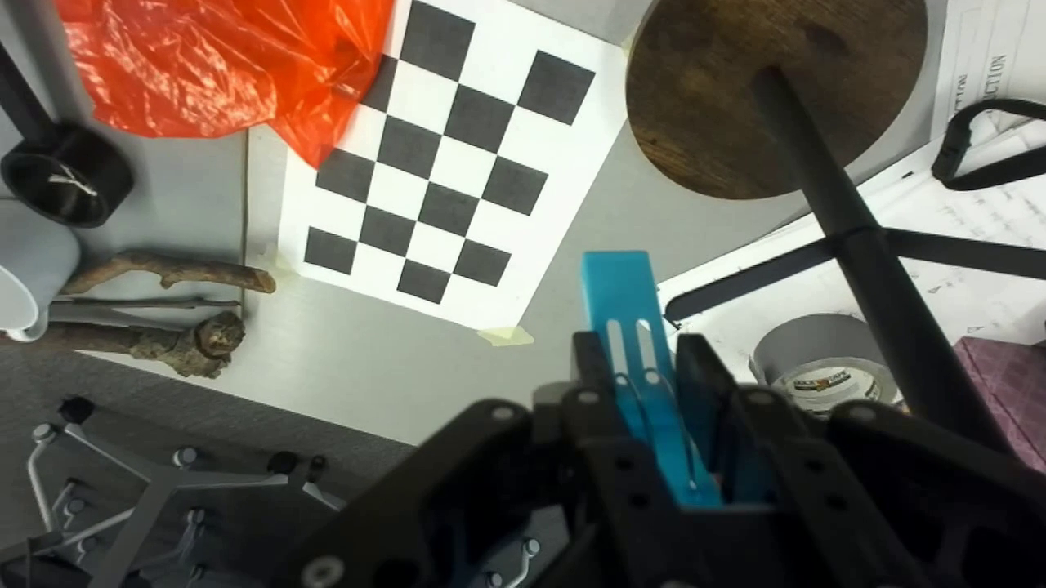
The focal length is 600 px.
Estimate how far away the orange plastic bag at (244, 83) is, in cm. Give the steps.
Physical size ≈ 19.0 cm
Edge pixels: (84, 83), (370, 83)
Apparent size = 370 − 84 = 286 px
Depth = focal length × physical size / apparent size = 600 × 19.0 / 286 = 39.9 cm
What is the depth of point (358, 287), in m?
0.531
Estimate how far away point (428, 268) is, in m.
0.506
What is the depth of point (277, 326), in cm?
57.5
